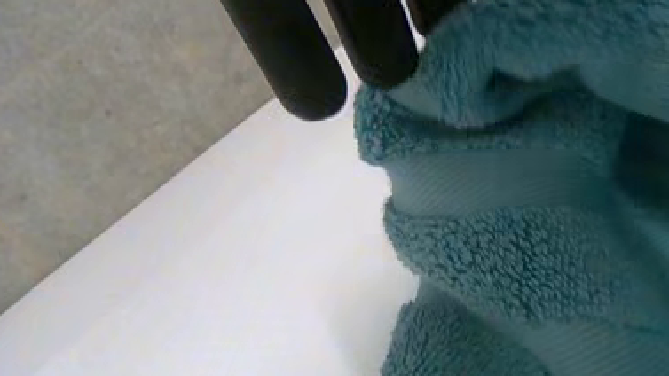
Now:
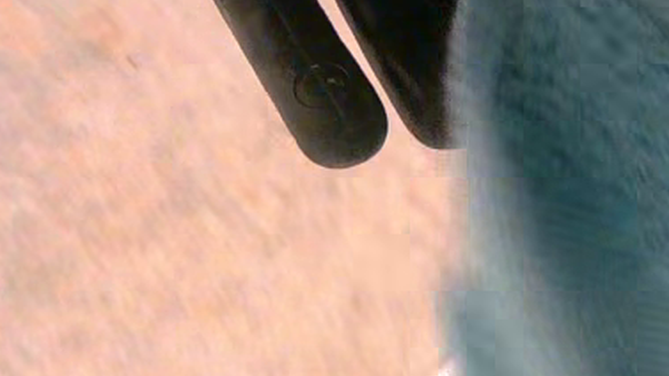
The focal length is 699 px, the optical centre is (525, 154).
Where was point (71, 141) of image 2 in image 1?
out of view
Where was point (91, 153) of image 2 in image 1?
out of view
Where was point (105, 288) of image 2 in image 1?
out of view
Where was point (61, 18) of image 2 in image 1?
out of view
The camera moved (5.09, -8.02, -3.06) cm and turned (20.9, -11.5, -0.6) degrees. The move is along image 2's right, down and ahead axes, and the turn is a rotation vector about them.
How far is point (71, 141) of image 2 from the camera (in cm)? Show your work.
Match in image 1: out of view, so can't triangulate
Depth by eye ≈ 56.1 cm
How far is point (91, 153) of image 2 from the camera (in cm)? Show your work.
Match in image 1: out of view, so can't triangulate
Depth by eye ≈ 56.4 cm
